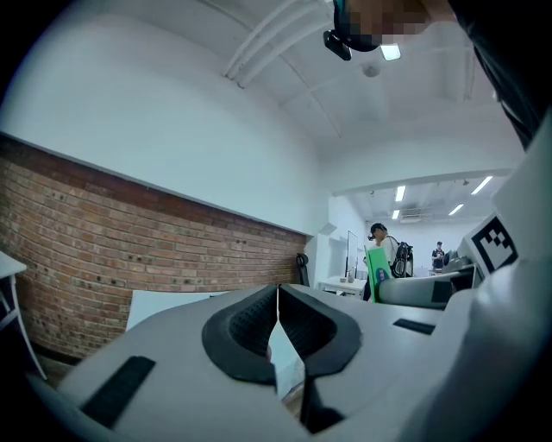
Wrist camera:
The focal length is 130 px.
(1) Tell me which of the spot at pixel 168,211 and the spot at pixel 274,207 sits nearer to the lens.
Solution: The spot at pixel 168,211
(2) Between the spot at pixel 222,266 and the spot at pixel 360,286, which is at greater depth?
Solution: The spot at pixel 360,286
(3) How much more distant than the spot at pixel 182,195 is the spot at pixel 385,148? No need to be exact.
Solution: 0.7 metres
